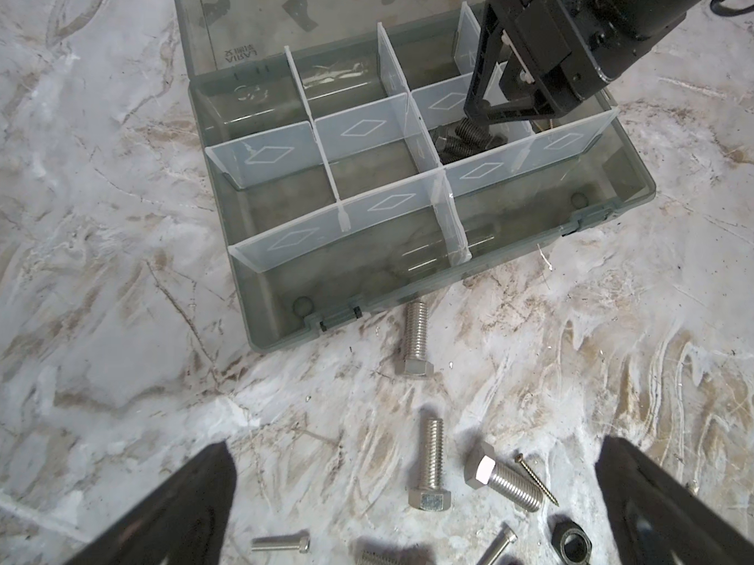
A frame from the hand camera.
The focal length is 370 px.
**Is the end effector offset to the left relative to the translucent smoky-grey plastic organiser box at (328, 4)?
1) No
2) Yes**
1) No

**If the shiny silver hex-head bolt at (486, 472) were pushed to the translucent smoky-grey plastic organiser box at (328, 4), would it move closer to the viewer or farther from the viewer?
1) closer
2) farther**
2) farther

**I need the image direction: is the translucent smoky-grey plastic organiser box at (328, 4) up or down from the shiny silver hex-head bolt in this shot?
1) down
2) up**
2) up

